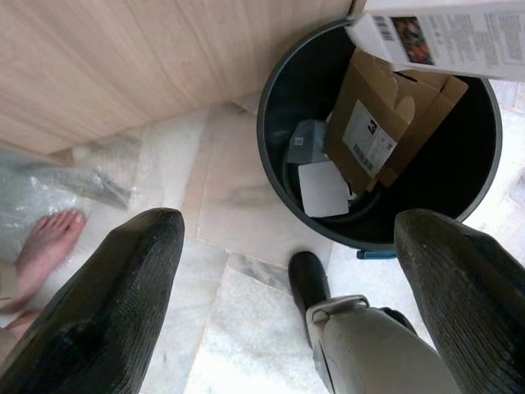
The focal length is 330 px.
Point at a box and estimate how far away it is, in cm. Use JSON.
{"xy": [387, 114], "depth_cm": 42.8}
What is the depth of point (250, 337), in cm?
62.9
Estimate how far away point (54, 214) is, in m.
0.662
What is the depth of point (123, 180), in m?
0.669
